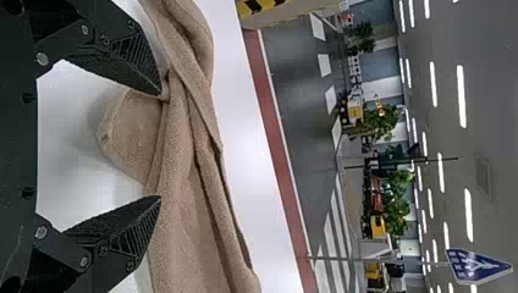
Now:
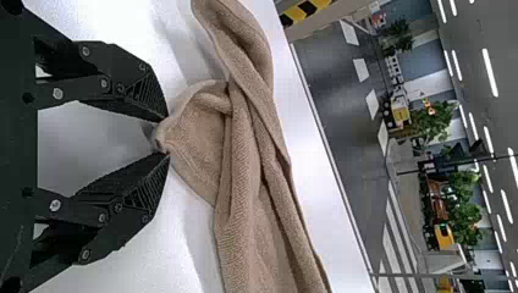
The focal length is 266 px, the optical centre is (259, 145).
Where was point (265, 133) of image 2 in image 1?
[200, 121]
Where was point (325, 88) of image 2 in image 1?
[287, 79]
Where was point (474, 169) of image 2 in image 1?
[410, 168]
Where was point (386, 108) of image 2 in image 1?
[343, 105]
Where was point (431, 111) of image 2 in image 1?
[382, 113]
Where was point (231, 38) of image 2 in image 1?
[176, 27]
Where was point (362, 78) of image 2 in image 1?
[324, 74]
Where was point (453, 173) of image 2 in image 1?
[393, 171]
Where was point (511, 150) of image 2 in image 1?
[440, 155]
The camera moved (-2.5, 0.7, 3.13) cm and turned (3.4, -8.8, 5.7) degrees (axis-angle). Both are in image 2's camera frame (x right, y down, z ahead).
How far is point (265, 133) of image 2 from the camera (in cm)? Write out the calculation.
In image 1: (200, 121)
Lens distortion: small
Corrected for the turn = (200, 121) rotated by (-3.4, 8.8, -5.7) degrees = (241, 141)
Parallax in x = 241 − 265 = -24 px
Pixels from centre = 241 − 259 = -18 px
Depth = (focal length × move right − pixels from centre × move ahead) / parallax = (266 × (-2.5) − (-18) × 3.13) / (-24) = (-665 − (-56.34)) / (-24) = -608.66 / (-24) = 25.4 cm
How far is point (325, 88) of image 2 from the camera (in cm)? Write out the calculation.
In image 1: (287, 79)
Lens distortion: small
Corrected for the turn = (287, 79) rotated by (-3.4, 8.8, -5.7) degrees = (323, 89)
Parallax in x = 323 − 325 = -2 px, too small to triangulate
Depth ≈ 363.5 cm
